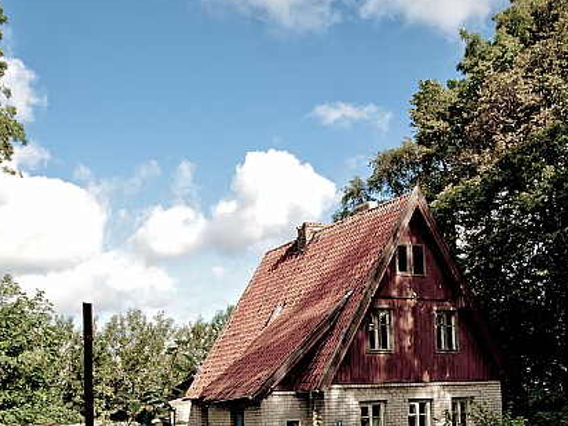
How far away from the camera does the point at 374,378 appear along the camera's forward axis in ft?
69.8

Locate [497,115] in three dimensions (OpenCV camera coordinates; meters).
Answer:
(7.66, -3.51, 26.69)

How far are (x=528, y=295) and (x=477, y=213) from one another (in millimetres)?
3696

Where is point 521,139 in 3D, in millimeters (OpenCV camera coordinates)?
(8351, -2523, 26062)

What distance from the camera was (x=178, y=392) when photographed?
369cm

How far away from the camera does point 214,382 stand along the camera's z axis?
22439 millimetres

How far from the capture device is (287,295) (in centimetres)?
2403

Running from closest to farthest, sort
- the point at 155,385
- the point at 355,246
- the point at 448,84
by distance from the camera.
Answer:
the point at 155,385 < the point at 355,246 < the point at 448,84

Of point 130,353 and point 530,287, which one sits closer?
point 530,287

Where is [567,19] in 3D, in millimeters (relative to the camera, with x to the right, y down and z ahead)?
(10217, -6992, 27437)

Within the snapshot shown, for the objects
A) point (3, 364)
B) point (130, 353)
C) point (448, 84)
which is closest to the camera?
point (3, 364)

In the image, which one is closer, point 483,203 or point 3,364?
point 3,364

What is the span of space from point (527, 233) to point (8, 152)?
18.1 metres

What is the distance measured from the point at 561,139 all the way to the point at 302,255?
9471 mm

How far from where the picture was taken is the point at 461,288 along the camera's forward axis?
23.5 m

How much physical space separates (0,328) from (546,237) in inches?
728

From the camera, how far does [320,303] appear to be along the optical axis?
21.7m

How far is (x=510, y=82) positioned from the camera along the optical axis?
86.5 feet

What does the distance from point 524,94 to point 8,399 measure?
2052cm

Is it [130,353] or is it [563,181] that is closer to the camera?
[563,181]

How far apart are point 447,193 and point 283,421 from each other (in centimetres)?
1171

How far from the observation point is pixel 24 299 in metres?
19.6

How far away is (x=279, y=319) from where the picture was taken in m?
23.2
